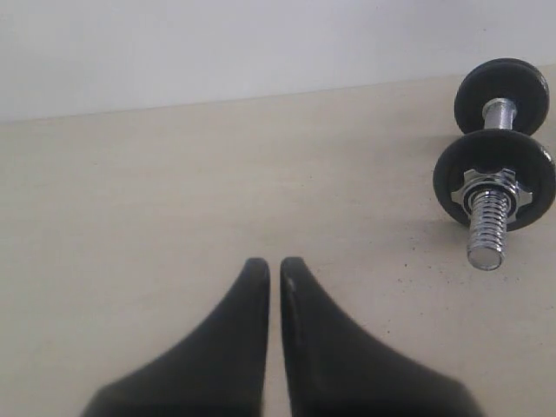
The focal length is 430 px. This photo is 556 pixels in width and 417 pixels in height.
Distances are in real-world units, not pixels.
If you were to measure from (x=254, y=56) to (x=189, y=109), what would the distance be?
0.411 ft

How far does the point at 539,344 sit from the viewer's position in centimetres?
29.4

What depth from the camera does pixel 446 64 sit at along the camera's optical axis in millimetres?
658

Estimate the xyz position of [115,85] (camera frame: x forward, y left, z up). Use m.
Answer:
(0.631, 0.236, 0.152)

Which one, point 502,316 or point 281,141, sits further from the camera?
point 281,141

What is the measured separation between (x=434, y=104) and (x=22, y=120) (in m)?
0.609

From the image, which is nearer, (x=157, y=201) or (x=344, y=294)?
(x=344, y=294)

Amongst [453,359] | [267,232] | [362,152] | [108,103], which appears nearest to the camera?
[453,359]

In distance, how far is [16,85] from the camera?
0.623 m

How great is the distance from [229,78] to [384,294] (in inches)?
16.41

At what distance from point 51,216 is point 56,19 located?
283 mm

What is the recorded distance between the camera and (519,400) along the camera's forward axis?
264mm

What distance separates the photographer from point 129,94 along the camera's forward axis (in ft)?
2.105

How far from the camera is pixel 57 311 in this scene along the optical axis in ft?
1.151

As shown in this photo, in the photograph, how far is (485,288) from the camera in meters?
0.335

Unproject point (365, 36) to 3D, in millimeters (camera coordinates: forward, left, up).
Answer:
(614, -127, 218)

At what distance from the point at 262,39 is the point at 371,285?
1.302ft

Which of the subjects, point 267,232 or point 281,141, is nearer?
point 267,232

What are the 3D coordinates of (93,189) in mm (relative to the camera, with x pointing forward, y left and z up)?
(491, 208, -1)

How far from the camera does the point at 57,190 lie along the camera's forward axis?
0.494m

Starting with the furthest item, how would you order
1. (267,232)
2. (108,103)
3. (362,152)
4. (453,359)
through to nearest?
(108,103) > (362,152) > (267,232) > (453,359)

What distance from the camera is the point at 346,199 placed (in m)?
0.440

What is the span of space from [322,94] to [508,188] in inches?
15.37
